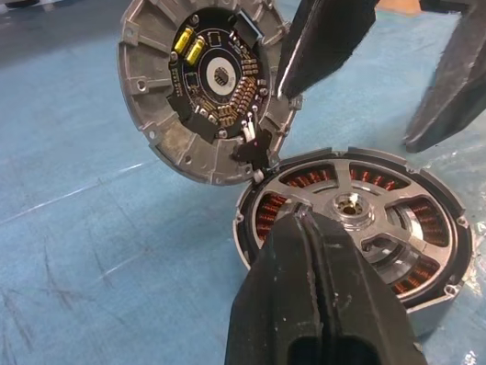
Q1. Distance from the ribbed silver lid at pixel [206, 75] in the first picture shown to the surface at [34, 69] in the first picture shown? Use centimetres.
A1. 30.6

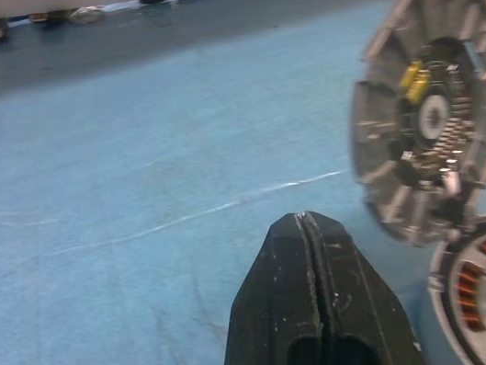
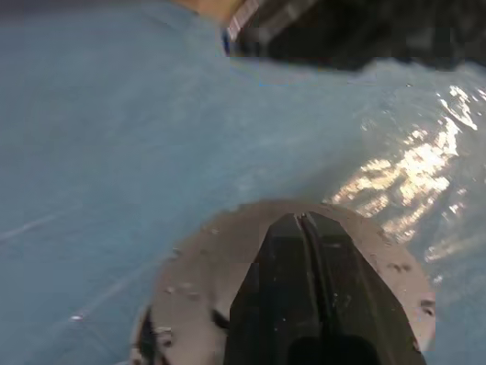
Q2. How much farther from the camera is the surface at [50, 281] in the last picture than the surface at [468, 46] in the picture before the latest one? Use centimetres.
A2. 3.2

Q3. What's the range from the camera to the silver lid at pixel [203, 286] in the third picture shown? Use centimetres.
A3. 9.2

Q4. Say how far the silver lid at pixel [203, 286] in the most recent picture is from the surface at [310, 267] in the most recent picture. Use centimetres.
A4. 3.3

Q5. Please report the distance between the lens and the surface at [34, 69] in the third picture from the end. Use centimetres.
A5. 37.3

